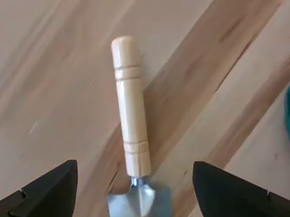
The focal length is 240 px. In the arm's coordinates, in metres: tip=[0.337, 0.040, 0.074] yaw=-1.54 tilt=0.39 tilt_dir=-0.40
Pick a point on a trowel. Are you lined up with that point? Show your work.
Trowel: pixel (133, 145)
Spot straight below the gripper: (111, 159)
Gap right in the picture ≈ 0.012 m
Gap up in the picture ≈ 0.011 m
Picture right, in the arm's axes = (cos(yaw), sin(yaw)) = (cos(-1.54), sin(-1.54)) = (0.031, -1.000)
Picture up, in the arm's axes = (-sin(yaw), cos(yaw)) = (1.000, 0.031)
Move = gap right · picture right + gap up · picture up = 0.012 · (0.031, -1.000) + 0.011 · (1.000, 0.031) = (0.011, -0.012) m
Target = tip + move = (0.337, 0.040) + (0.011, -0.012) = (0.348, 0.028) m
Distance to move = √(0.011² + (-0.012)²) = 0.016 m
Lined up (within 0.02 m)? 0.016 < 0.02, so yes
